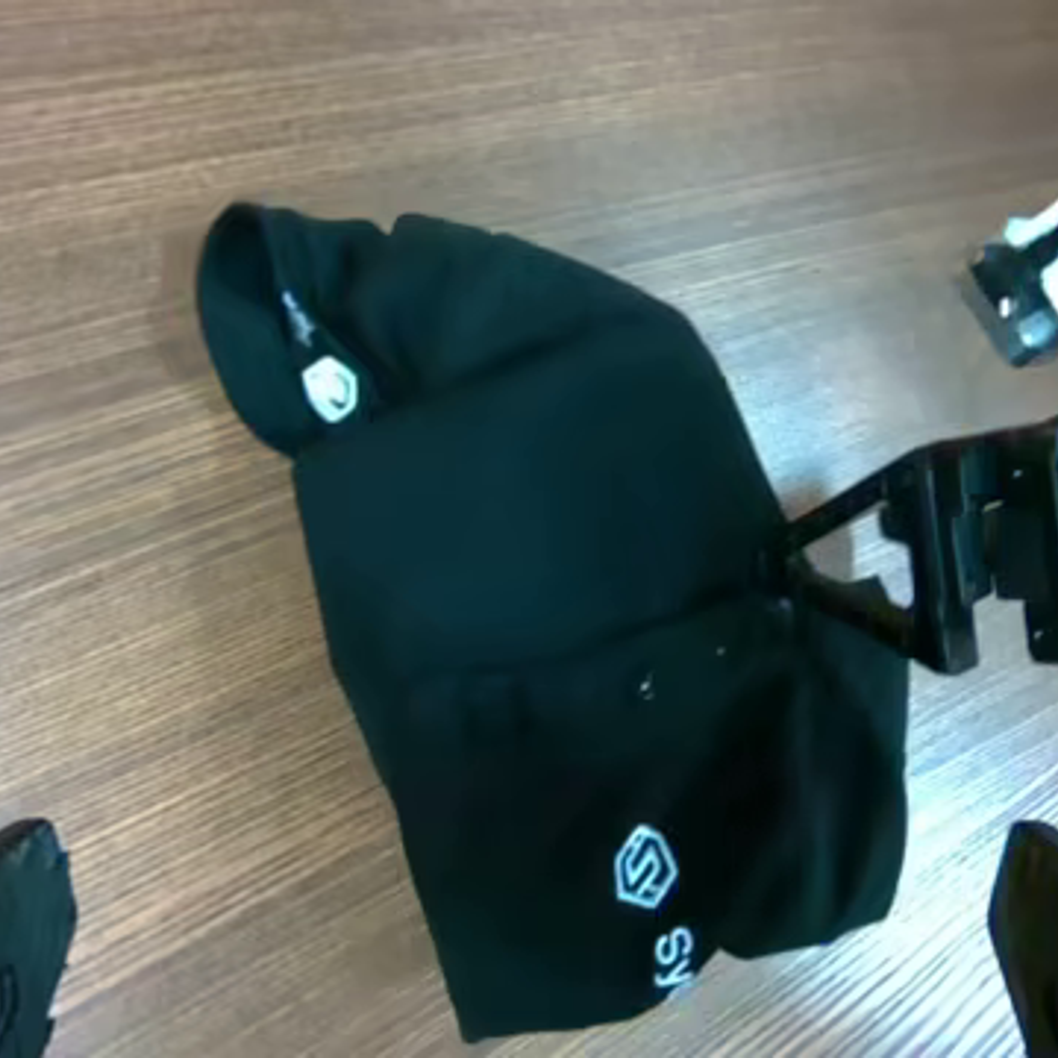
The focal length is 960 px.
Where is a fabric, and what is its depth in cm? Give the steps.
Pixel: (633, 724)
Edges: (452, 223), (720, 948)
Span in the image = sqrt((720 - 452)**2 + (948 - 223)**2) = 773 px
Physical span ~ 23.2 cm
Depth = focal length * physical span / span in the image = 960 * 23.2 / 773 = 28.8 cm
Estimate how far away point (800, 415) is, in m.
0.39
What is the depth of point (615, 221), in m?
0.36
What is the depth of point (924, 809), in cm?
39.7
